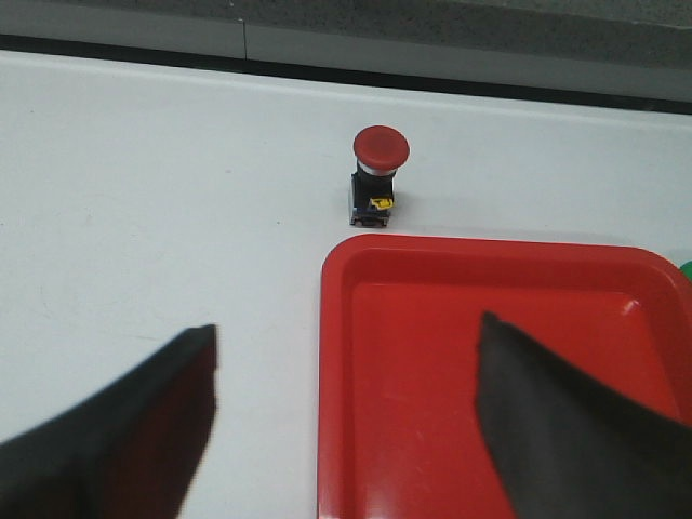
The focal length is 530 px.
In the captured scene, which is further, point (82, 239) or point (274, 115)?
point (274, 115)

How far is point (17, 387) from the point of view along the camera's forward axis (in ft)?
1.07

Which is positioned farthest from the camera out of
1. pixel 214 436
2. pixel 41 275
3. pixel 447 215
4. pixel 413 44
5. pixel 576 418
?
pixel 413 44

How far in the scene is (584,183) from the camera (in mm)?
466

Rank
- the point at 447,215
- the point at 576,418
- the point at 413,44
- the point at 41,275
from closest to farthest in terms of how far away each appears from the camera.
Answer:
1. the point at 576,418
2. the point at 41,275
3. the point at 447,215
4. the point at 413,44

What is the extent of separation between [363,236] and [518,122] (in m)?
0.22

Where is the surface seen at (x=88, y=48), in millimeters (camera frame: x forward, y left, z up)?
(487, 236, 171)

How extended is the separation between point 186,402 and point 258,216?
1.071 ft

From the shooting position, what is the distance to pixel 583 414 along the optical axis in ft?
0.26

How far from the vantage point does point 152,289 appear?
1.215ft

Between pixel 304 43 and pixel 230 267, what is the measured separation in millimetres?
218

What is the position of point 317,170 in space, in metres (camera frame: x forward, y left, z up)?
(0.444, 0.025, 0.055)

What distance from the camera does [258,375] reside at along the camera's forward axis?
1.125 feet

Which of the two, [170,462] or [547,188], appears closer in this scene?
[170,462]

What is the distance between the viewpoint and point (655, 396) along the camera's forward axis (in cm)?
36.4

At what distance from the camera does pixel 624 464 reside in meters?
0.07

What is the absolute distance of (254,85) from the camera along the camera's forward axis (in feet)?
1.61

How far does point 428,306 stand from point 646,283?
0.16 metres

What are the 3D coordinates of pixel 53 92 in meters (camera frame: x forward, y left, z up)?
(0.460, 0.253, 0.123)

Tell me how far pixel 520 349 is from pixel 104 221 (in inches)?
14.47

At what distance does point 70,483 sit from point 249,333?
0.30 meters

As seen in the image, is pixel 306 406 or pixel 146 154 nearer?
pixel 306 406

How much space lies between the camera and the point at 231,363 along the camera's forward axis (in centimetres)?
34.6
